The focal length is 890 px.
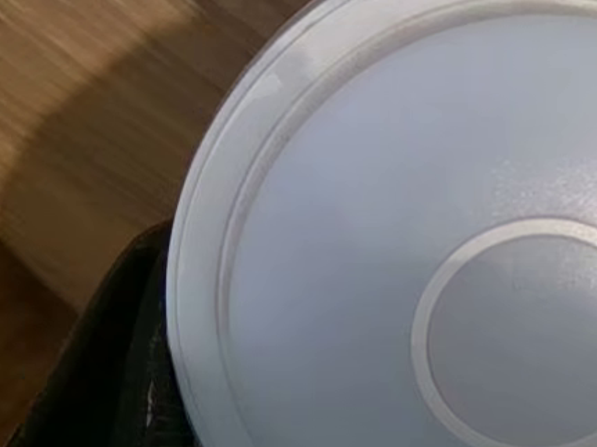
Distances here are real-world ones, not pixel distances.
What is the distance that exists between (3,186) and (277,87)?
0.448 ft

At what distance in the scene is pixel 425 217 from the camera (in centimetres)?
8.4

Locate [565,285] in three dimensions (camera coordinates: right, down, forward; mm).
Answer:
(25, 6, 83)

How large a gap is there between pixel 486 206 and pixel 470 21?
0.017 meters

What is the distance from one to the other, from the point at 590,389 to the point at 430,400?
16mm

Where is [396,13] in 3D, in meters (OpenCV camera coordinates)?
(0.009, -0.019, 0.081)

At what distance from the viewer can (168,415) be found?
8.8cm

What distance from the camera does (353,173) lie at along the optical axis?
0.276ft

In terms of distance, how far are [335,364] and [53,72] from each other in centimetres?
12.6

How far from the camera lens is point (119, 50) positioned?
0.186 metres

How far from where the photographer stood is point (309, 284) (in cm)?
8.7

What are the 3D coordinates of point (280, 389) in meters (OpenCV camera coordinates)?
(-0.002, 0.017, 0.089)

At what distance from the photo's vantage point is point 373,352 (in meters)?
0.087

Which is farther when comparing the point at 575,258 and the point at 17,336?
the point at 17,336

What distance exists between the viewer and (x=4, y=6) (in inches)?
7.49

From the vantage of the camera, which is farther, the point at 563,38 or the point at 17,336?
the point at 17,336

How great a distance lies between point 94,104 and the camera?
19.2cm

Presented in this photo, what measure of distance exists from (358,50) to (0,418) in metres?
0.127

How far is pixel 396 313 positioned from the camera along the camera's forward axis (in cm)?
8.6
